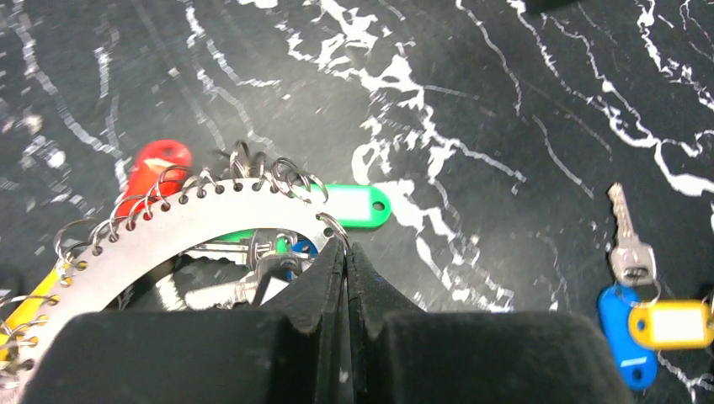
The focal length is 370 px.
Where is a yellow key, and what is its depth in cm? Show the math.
Position in the image: (668, 326)
Edge pixels: (670, 300), (671, 349)
Size in the image = sqrt((671 - 670)**2 + (349 - 300)**2) = 49 px
Physical size ~ 2.4 cm
Distance = focal length * physical size / size in the image = 370 * 2.4 / 49 = 18.1 cm
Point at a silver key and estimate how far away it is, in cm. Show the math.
Position in the image: (633, 265)
Edge pixels: (623, 191), (635, 284)
Size in the image = sqrt((635 - 623)**2 + (284 - 191)**2) = 94 px
Physical size ~ 4.9 cm
Distance = focal length * physical size / size in the image = 370 * 4.9 / 94 = 19.3 cm
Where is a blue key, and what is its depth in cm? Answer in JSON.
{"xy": [636, 358], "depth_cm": 17.6}
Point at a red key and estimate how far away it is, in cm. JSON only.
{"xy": [164, 153], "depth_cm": 16.9}
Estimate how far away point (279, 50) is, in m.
0.19
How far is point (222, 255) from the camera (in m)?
0.16
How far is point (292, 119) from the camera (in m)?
0.19
